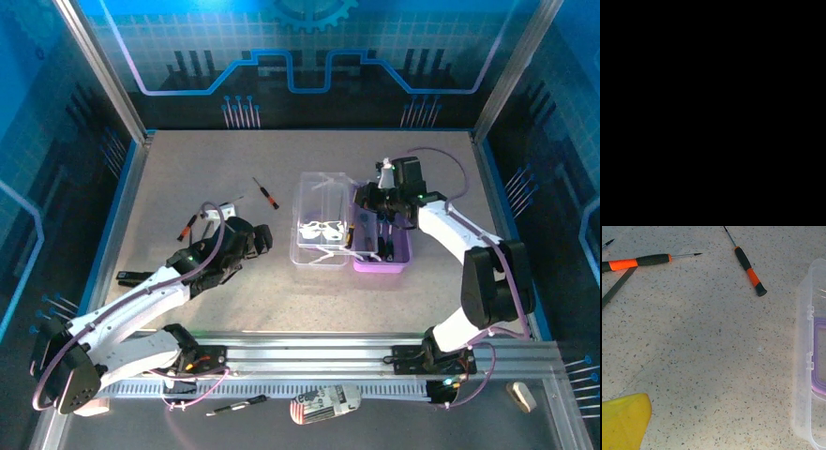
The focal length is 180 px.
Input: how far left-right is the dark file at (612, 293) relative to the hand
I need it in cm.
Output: left: 16.4 cm
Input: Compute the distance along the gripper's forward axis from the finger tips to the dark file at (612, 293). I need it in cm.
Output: 15.8 cm
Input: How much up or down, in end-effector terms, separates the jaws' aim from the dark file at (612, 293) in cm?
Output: up: 1.9 cm
